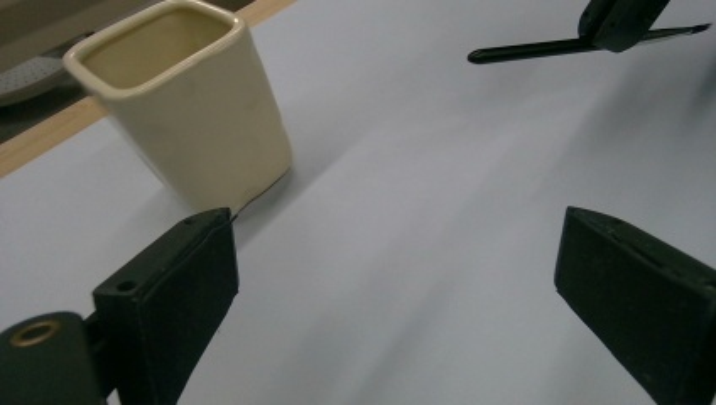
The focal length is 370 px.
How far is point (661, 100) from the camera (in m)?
0.27
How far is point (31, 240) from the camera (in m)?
0.26
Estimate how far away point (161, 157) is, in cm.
19.2
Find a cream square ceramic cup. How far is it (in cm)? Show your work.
Pixel: (195, 86)
Endpoints: (135, 147), (254, 47)
Apparent size = √((254 − 135)² + (147 − 47)²) = 155 px
Actual size ≈ 8.1 cm
Distance from the camera = focal length × actual size ÷ apparent size = 370 × 8.1 ÷ 155 = 19.3 cm
